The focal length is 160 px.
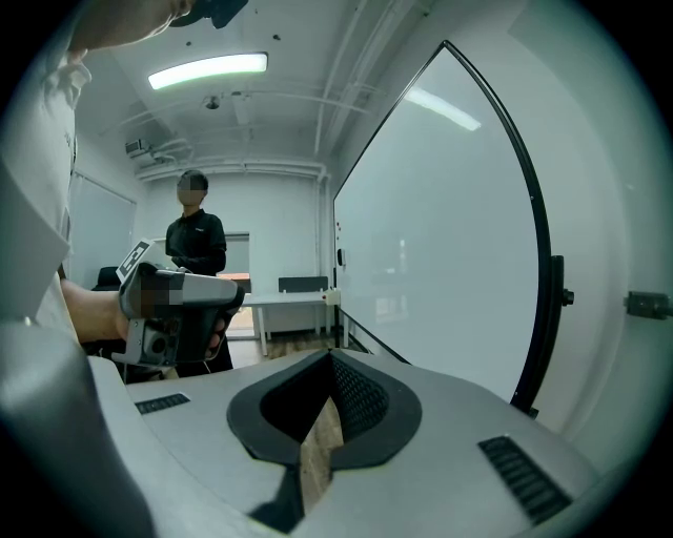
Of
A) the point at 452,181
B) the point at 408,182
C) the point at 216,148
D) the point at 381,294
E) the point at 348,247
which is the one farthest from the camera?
the point at 216,148

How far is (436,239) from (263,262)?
2.575 m

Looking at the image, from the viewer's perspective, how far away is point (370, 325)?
0.722 meters

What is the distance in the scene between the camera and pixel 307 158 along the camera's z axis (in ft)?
8.328

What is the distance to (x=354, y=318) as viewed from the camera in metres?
0.920

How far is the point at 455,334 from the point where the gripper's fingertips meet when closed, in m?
0.354

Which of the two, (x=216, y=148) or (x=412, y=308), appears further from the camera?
(x=216, y=148)

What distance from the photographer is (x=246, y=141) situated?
2206 mm

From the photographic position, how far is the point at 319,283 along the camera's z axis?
8.669 feet

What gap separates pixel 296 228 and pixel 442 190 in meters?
2.581

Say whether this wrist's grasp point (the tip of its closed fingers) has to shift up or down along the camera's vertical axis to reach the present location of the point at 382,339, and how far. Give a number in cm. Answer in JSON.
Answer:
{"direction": "down", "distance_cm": 23.4}

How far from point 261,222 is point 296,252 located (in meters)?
0.791

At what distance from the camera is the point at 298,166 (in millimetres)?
2432

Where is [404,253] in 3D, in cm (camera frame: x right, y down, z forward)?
(21.8, -5.5, 48.2)

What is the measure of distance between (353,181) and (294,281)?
1.970 meters

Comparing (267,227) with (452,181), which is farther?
(267,227)

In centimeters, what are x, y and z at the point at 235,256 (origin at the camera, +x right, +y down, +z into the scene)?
(-166.2, -23.3, 236.4)

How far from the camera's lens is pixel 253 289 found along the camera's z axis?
242.2 centimetres

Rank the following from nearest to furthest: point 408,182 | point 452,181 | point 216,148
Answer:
point 452,181 → point 408,182 → point 216,148

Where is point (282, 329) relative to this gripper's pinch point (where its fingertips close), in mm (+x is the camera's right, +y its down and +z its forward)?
(-905, 944, 2441)

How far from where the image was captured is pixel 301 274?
8.782 ft

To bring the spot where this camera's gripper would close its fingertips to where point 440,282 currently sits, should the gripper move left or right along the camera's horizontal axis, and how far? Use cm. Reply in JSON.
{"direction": "right", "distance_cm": 26.4}

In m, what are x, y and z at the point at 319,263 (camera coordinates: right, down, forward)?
(-0.293, -0.136, 2.762)

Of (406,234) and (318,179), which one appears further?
(318,179)

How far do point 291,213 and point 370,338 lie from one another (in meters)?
2.337

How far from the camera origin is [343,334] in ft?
8.387

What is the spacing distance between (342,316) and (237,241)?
87.54 inches
